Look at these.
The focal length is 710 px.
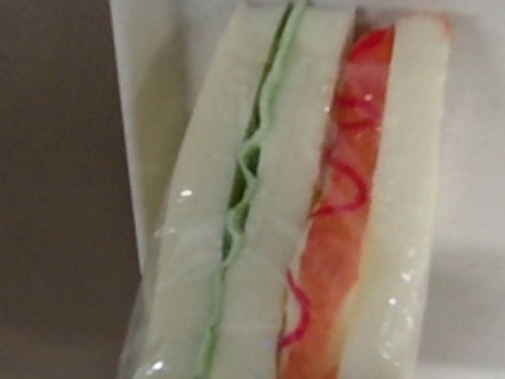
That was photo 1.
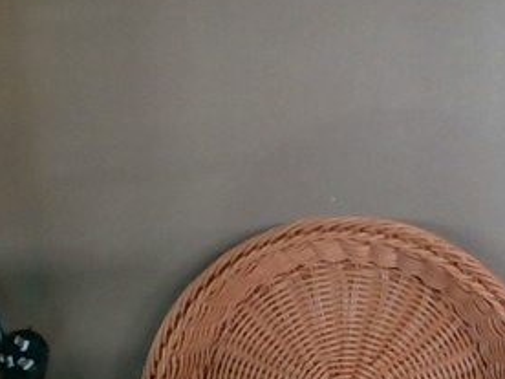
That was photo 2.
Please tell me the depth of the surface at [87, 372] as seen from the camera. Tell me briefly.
That's 56.4 centimeters.

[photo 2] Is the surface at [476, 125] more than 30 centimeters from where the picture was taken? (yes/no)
Yes.

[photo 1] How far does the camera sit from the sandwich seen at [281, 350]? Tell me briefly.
Close to 12.4 centimeters.

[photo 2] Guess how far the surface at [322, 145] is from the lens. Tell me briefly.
Its depth is about 52.8 centimeters.

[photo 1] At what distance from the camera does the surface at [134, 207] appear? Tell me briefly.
Approximately 19.6 centimeters.

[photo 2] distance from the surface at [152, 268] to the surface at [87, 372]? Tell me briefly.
Somewhere around 9.9 centimeters.

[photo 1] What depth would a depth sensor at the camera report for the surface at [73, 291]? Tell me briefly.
Its depth is about 21.8 centimeters.

